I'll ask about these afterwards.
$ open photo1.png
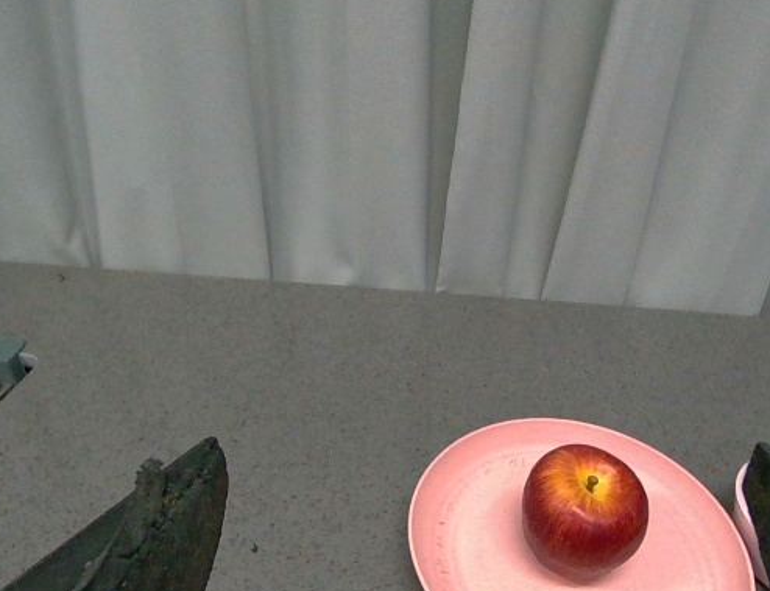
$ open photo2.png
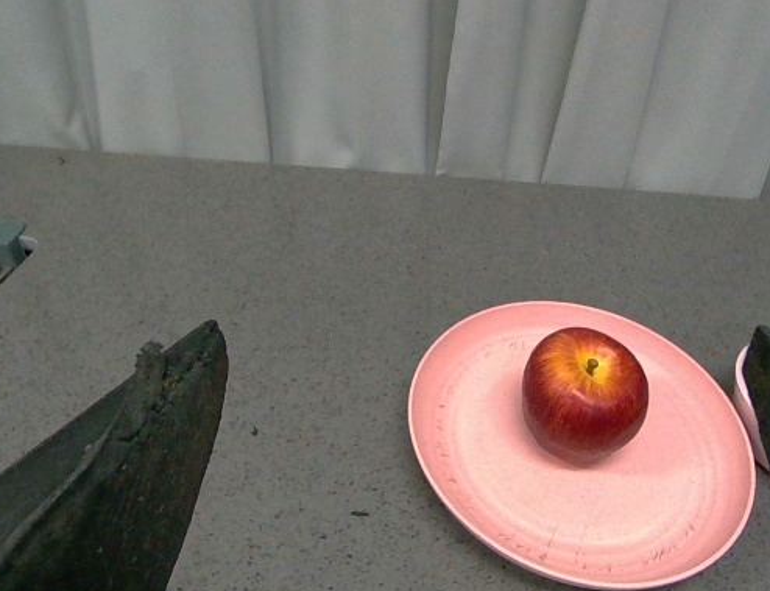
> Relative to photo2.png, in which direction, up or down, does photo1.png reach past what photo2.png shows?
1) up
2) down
1
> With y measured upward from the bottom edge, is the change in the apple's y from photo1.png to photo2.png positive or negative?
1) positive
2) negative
1
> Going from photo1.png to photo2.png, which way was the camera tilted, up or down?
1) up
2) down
2
